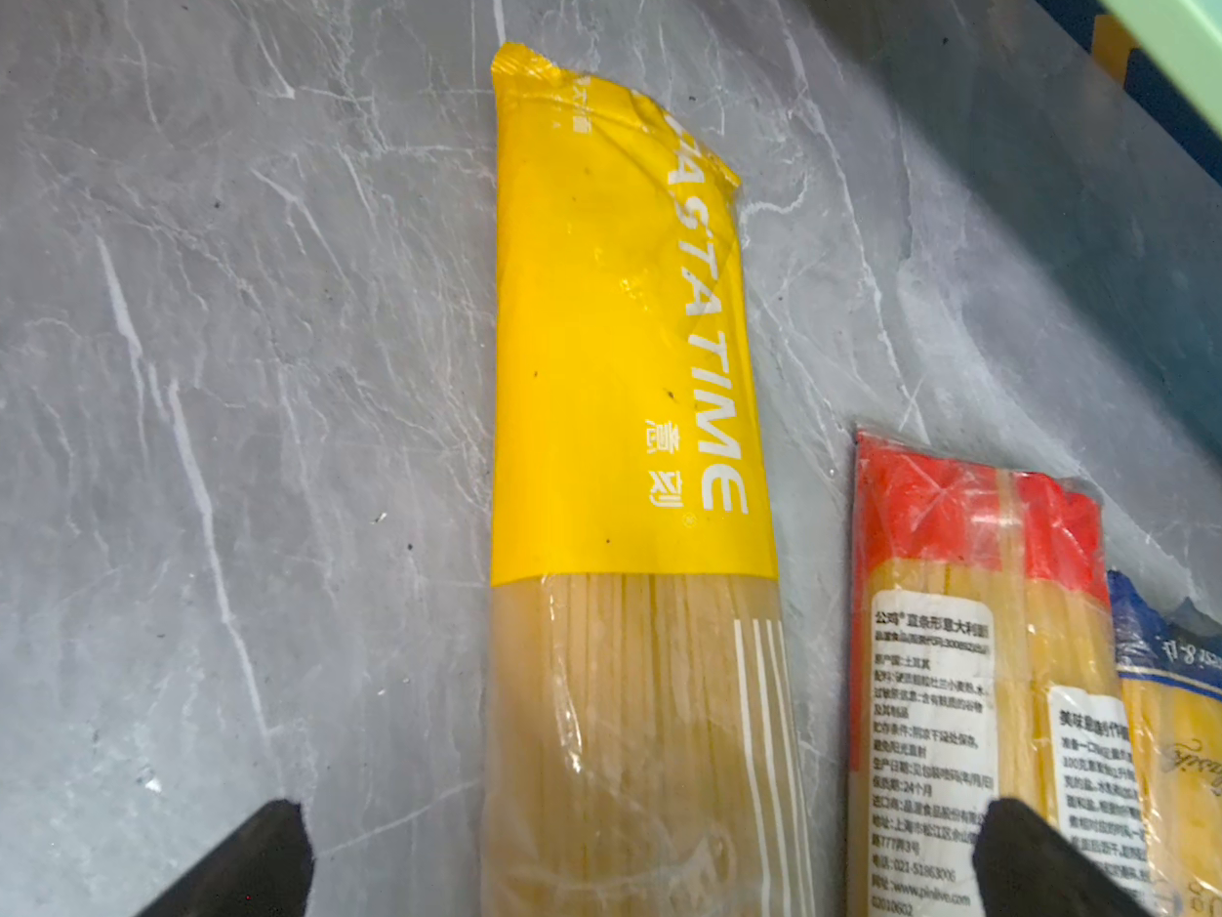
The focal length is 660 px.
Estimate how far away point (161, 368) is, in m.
0.164
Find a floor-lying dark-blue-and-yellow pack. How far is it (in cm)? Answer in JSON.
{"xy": [1188, 781], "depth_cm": 19.8}
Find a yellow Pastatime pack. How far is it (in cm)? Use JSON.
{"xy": [629, 398], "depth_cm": 17.3}
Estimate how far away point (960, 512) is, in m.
0.205
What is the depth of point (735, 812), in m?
0.149
